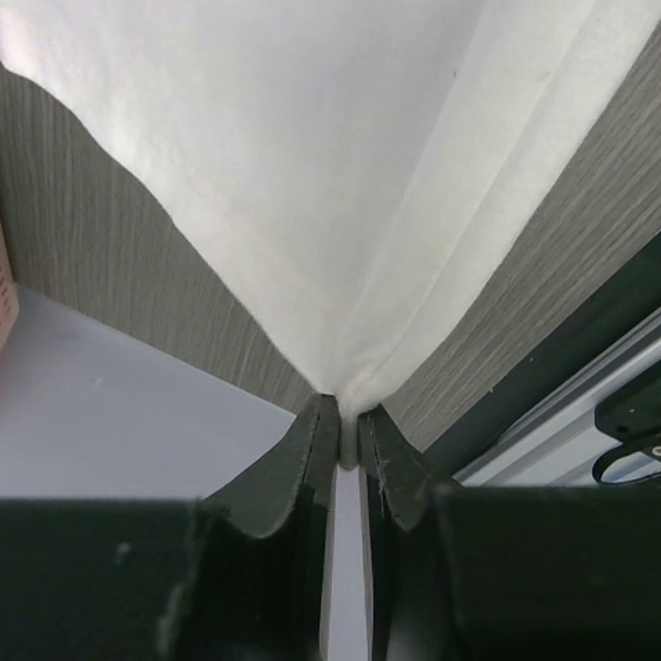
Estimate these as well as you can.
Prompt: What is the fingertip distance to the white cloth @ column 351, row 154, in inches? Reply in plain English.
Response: approx 4.1in

